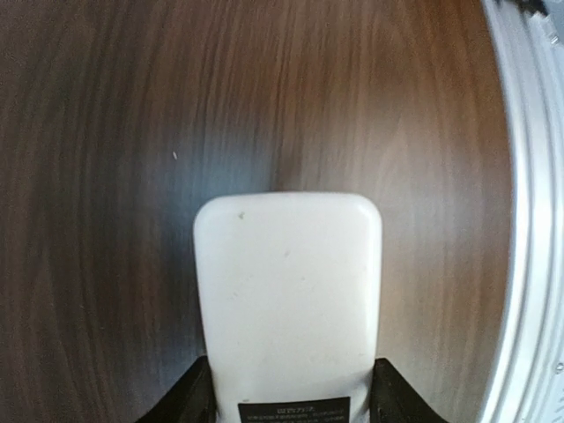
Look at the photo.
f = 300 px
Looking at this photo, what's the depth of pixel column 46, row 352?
4.8 inches, roughly.

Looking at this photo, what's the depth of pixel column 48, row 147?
4.9 inches, roughly.

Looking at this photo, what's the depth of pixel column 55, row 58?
4.9 inches, roughly.

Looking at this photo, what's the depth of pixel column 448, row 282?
5.6 inches, roughly.

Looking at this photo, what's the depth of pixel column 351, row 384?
3.2 inches, roughly.

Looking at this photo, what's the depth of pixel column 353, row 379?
3.2 inches, roughly.

